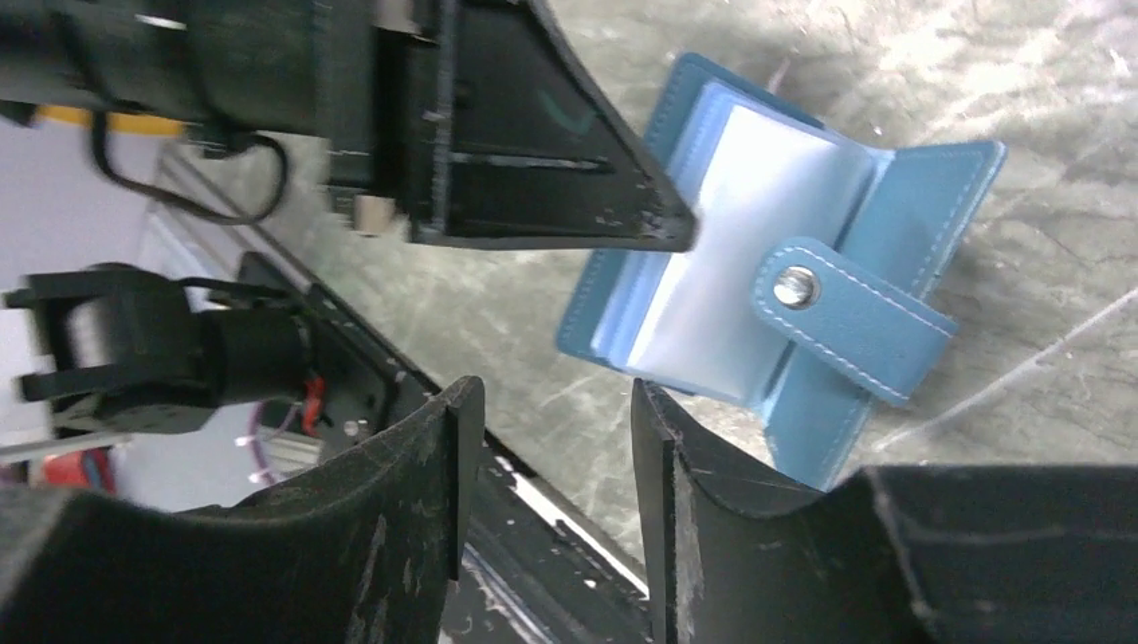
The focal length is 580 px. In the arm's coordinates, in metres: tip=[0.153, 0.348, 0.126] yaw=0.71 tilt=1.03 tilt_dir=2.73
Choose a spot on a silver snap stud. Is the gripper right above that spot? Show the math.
Silver snap stud: pixel (796, 282)
Spot straight below the gripper: (726, 366)
Gap right in the image: about 0.050 m
Gap up in the image: about 0.028 m
Image right, in the arm's axes = (cos(yaw), sin(yaw)) = (cos(0.71), sin(0.71)) = (0.758, 0.652)
Image up, in the arm's axes = (-sin(yaw), cos(yaw)) = (-0.652, 0.758)
Move = gap right * image right + gap up * image up = 0.050 * (0.758, 0.652) + 0.028 * (-0.652, 0.758) = (0.020, 0.054) m
Goal = tip + move = (0.153, 0.348) + (0.020, 0.054) = (0.173, 0.402) m
Distance to move = sqrt(0.020^2 + 0.054^2) = 0.058 m
Lined up (within 0.02 m)? 0.058 >= 0.02, so no
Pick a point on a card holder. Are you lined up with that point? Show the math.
Card holder: pixel (851, 220)
Spot straight below the gripper: (726, 366)
Gap right in the image: about 0.053 m
Gap up in the image: about 0.051 m
Image right, in the arm's axes = (cos(yaw), sin(yaw)) = (cos(0.71), sin(0.71)) = (0.758, 0.652)
Image up, in the arm's axes = (-sin(yaw), cos(yaw)) = (-0.652, 0.758)
Move = gap right * image right + gap up * image up = 0.053 * (0.758, 0.652) + 0.051 * (-0.652, 0.758) = (0.007, 0.073) m
Goal = tip + move = (0.153, 0.348) + (0.007, 0.073) = (0.160, 0.421) m
Distance to move = sqrt(0.007^2 + 0.073^2) = 0.073 m
Lined up (within 0.02 m)? 0.073 >= 0.02, so no
